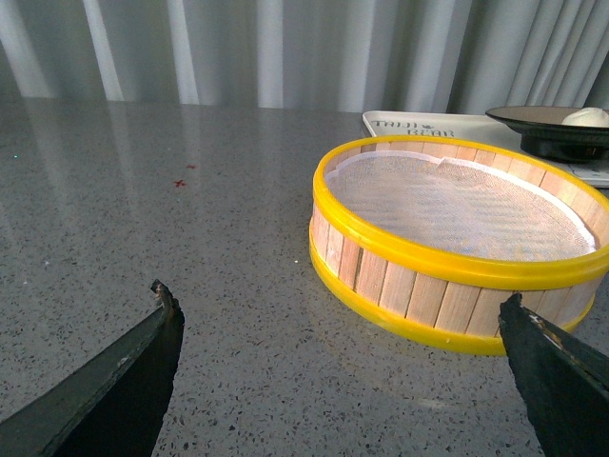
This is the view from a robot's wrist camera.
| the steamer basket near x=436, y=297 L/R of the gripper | Right |
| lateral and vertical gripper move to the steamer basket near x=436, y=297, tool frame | Right 6.8 cm, then down 7.2 cm |
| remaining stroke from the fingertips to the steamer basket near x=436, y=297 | 9.4 cm |
